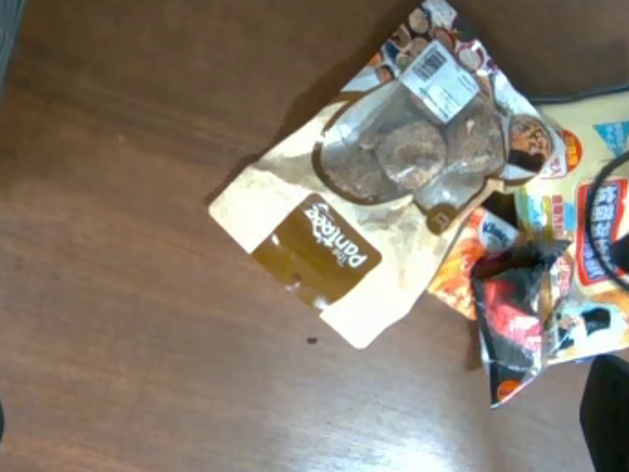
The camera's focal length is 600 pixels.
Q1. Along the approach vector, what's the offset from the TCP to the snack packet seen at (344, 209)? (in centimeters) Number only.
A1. 29.7

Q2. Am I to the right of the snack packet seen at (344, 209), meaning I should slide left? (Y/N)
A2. N

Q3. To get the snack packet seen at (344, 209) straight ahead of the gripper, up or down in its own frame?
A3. down

